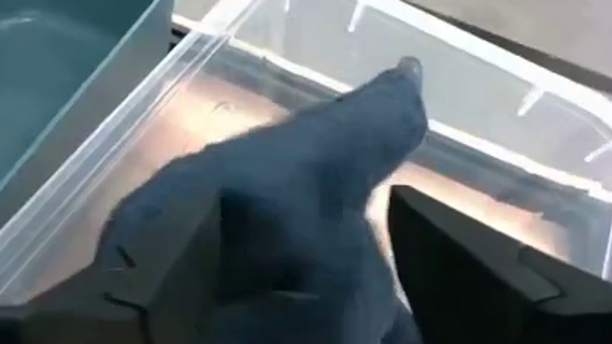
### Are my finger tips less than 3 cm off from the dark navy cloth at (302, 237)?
yes

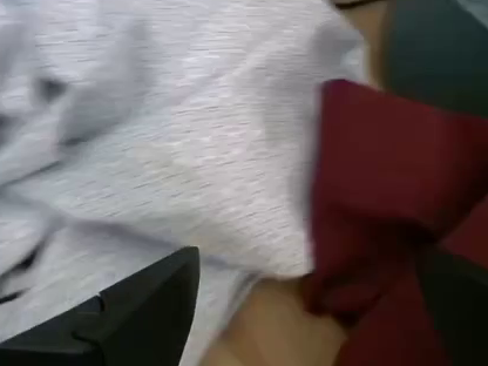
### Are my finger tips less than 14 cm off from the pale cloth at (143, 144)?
yes

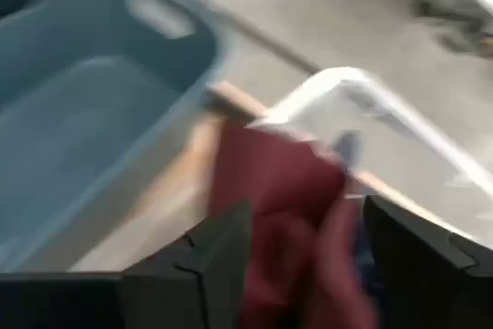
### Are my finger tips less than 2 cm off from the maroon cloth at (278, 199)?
no

